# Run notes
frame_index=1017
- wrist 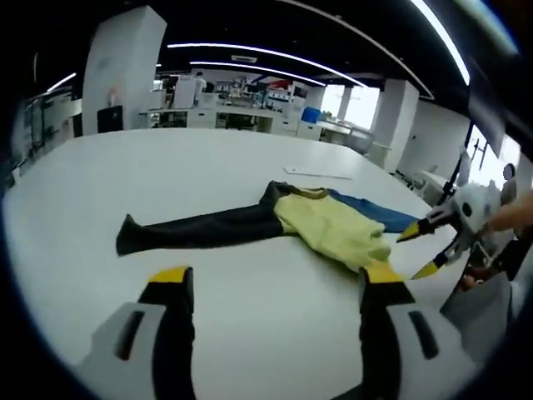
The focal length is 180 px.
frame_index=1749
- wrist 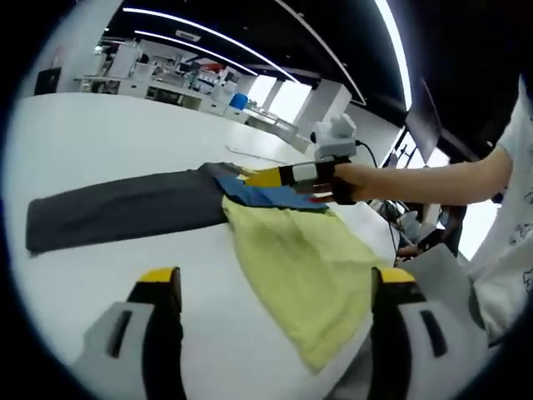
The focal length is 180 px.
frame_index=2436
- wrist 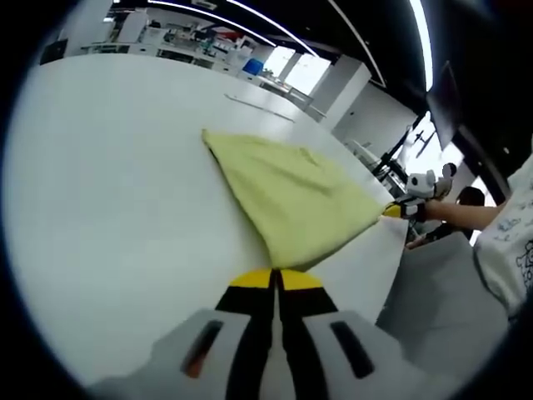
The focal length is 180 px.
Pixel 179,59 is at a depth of 79.7in.
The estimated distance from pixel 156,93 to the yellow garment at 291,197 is 13.5in.
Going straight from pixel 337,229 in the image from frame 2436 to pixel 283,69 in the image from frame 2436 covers 286.2in.
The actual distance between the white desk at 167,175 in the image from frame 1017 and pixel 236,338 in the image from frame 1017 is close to 17.4in.
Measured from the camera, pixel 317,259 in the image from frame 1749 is 11.0in away.
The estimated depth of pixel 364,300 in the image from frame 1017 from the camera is 2.9in.
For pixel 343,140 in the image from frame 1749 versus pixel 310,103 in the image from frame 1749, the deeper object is pixel 310,103 in the image from frame 1749.
